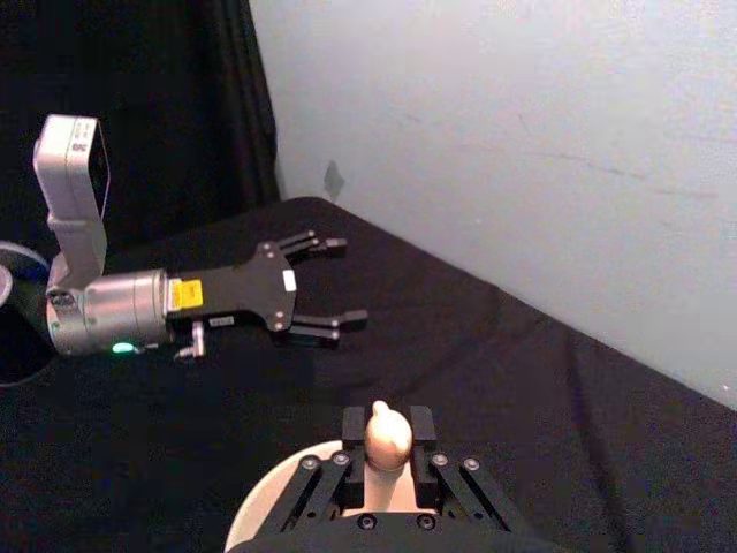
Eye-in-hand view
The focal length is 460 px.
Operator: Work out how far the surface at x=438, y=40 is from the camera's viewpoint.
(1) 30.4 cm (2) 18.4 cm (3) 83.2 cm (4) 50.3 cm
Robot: 4
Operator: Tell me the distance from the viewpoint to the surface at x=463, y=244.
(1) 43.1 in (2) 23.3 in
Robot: 2
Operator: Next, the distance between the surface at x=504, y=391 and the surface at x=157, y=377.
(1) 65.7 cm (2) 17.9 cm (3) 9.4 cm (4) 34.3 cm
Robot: 4
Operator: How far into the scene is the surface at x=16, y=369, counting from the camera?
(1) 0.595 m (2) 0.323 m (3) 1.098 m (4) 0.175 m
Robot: 2
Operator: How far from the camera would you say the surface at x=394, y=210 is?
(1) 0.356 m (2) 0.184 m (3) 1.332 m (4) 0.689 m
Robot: 4
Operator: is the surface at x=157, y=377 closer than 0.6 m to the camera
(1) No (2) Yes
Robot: 2
